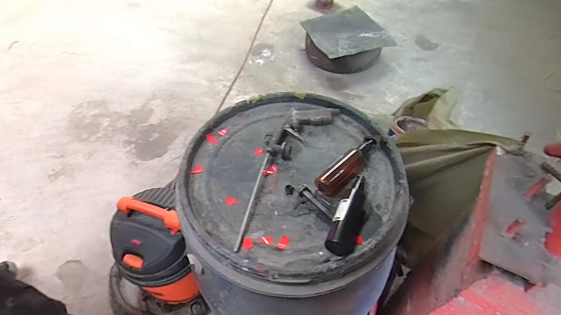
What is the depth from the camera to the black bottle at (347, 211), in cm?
54.3
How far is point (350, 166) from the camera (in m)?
0.596
